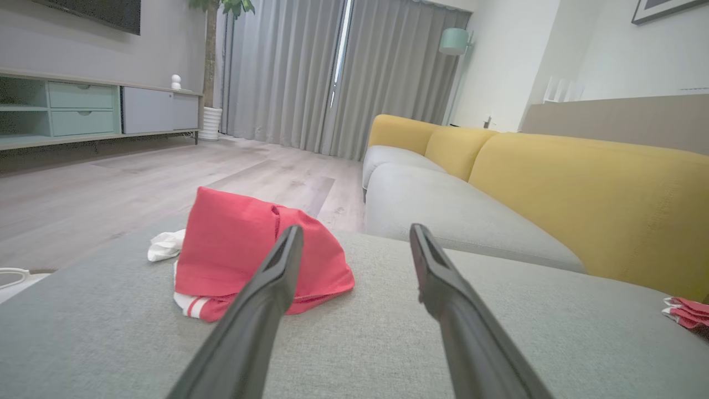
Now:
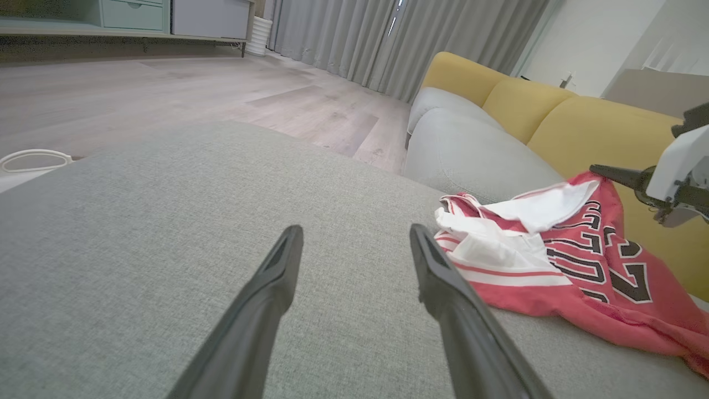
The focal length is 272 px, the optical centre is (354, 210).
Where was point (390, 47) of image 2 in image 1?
[334, 116]
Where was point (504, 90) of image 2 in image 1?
[439, 138]
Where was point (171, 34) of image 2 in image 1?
[123, 134]
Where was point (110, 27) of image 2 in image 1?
[60, 135]
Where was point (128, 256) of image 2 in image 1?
[114, 355]
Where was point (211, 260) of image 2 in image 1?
[190, 344]
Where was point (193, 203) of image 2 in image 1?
[166, 295]
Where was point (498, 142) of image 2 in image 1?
[441, 184]
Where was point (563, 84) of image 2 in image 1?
[485, 125]
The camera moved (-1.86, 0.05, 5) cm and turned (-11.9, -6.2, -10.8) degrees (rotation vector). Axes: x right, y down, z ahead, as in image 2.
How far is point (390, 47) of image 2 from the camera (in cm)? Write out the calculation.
Same point in image 1: (334, 116)
Lens distortion: small
Without the rotation = (334, 116) rotated by (11.9, 6.2, 10.8) degrees = (388, 47)
Disparity in x = 388 - 390 = -2 px, too small to triangulate
Estimated depth ≈ 322.7 cm
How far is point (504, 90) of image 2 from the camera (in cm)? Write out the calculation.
Same point in image 1: (439, 138)
Lens distortion: small
Without the rotation = (439, 138) rotated by (11.9, 6.2, 10.8) degrees = (500, 91)
Disparity in x = 500 - 504 = -4 px, too small to triangulate
Estimated depth ≈ 213.6 cm
